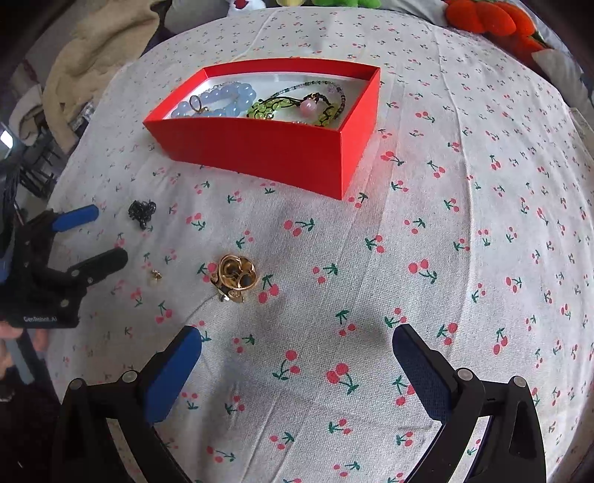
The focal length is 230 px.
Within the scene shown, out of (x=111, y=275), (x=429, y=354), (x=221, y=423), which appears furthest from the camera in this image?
(x=111, y=275)

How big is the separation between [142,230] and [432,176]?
9.35 inches

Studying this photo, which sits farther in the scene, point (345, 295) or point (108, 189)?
point (108, 189)

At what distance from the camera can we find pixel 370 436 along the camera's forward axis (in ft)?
0.300

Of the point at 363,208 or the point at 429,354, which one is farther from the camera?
the point at 363,208

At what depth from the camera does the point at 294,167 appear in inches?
5.10

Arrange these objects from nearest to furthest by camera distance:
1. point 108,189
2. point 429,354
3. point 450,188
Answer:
point 429,354
point 450,188
point 108,189

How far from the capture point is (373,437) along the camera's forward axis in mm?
91

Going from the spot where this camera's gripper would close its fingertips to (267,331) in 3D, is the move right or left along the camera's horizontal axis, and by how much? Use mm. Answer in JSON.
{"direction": "left", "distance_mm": 18}

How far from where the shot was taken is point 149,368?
66 mm

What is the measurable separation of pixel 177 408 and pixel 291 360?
3.30 inches

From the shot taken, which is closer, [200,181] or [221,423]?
[221,423]

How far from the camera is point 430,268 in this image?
0.119 meters

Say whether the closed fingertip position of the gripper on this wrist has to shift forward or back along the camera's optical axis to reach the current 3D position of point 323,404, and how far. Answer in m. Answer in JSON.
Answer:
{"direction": "back", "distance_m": 0.028}

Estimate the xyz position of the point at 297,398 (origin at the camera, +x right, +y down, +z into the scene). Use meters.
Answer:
(-0.001, 0.071, 0.104)

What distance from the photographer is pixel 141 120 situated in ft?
0.730

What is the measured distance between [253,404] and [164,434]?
7.7cm

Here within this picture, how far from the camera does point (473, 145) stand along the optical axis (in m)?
0.140

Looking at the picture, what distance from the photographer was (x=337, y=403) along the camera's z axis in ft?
0.332

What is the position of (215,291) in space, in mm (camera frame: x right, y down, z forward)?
(-52, 19, 136)

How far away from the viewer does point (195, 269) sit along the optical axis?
0.143 metres

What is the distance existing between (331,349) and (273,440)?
62 mm

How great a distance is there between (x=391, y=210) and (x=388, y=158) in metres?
0.046

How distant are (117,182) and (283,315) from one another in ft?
0.780

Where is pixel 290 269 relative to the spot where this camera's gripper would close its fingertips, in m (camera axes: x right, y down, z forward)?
(-0.006, -0.032, 0.003)

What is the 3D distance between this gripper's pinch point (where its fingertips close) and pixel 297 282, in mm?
24

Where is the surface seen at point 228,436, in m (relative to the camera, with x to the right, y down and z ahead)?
(-0.040, 0.100, 0.098)
